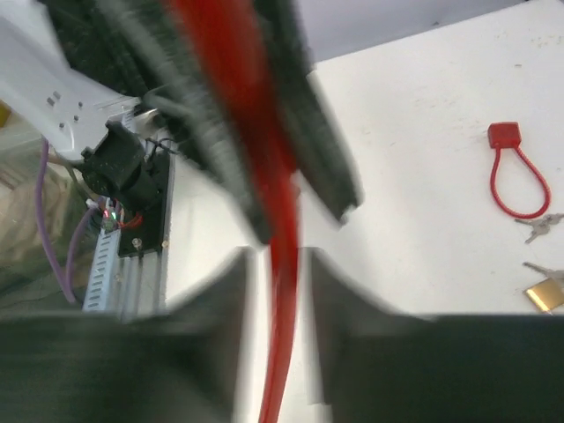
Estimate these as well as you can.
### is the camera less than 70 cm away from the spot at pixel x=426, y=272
Yep

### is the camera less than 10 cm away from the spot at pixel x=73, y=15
Nope

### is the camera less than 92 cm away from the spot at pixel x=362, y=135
Yep

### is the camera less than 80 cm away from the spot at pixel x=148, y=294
Yep

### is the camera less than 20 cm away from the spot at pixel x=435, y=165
Nope

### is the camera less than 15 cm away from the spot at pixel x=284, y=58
Yep

